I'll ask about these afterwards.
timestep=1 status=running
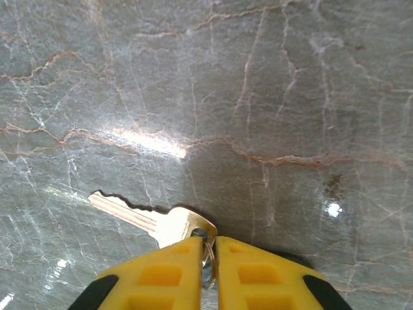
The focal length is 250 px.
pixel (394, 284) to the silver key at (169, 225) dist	8.1 cm.
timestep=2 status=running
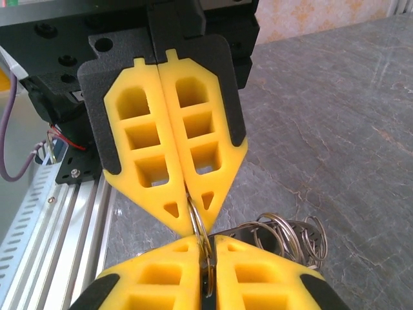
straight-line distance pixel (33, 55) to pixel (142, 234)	25.3 cm.
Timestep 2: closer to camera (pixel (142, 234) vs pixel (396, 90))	Pixel (142, 234).
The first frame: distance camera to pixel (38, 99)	8.8 cm.
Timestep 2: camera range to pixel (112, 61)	8.7 cm.
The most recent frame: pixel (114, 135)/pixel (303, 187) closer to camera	Pixel (114, 135).
